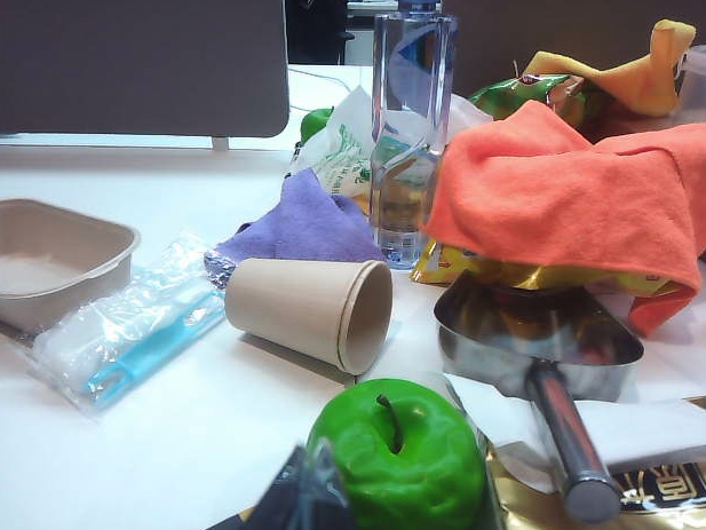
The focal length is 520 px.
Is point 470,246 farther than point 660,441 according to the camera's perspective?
Yes

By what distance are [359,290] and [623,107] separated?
1.324 feet

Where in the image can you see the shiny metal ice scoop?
(536, 357)

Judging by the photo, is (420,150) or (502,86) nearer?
(420,150)

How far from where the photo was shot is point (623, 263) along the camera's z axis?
1.094ft

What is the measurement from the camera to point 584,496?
18.1 centimetres

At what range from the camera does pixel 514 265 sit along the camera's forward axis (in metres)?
0.371

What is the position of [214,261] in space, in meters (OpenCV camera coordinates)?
(-0.108, -0.003, 0.405)

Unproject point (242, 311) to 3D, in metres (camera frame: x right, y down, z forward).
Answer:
(-0.071, 0.030, 0.332)

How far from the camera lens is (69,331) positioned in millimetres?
314

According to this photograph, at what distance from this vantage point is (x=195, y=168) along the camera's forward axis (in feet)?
2.105

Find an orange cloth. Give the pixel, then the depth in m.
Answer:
(582, 197), 0.350 m

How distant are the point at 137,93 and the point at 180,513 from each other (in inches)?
21.62

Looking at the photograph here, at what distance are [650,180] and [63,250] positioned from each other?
1.460 ft

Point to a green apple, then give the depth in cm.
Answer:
(399,460), 19.9 cm

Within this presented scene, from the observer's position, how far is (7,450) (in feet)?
0.923

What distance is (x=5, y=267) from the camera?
1.409ft

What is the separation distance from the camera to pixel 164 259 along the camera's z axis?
399 millimetres

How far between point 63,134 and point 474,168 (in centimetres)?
56.8

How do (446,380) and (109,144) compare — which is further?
(109,144)
